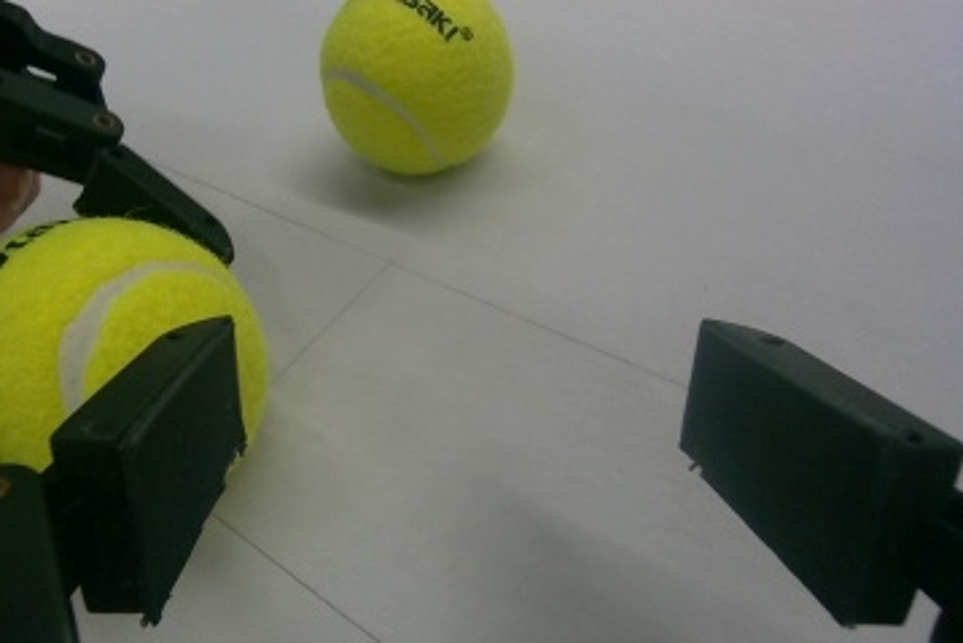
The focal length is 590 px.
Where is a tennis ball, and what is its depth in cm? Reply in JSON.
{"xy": [415, 52], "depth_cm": 17.4}
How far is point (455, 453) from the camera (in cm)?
14.4
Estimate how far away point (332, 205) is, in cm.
21.3
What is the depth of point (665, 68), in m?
0.265
